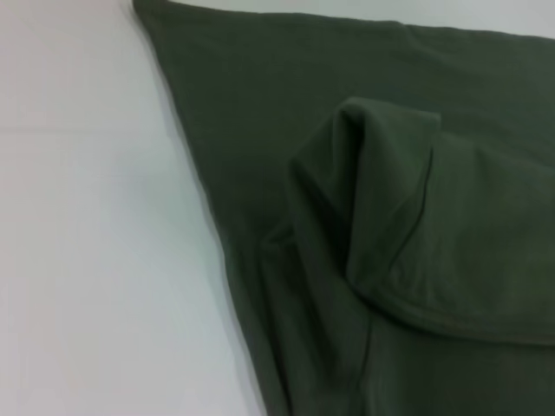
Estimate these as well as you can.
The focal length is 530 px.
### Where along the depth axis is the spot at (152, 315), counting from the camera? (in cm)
21.8 centimetres

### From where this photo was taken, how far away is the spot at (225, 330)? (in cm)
22.1 centimetres

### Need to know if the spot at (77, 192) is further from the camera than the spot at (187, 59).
no

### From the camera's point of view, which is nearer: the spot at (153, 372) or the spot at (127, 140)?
the spot at (153, 372)

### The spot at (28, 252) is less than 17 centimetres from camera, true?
no

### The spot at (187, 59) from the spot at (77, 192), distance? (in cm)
14.5 centimetres

